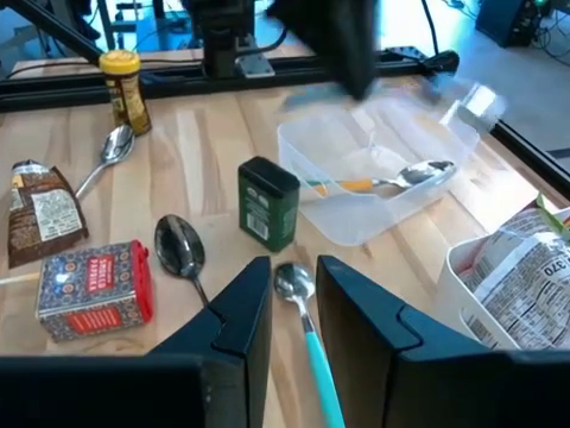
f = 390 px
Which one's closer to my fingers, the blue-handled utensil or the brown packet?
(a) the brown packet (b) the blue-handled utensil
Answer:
(b) the blue-handled utensil
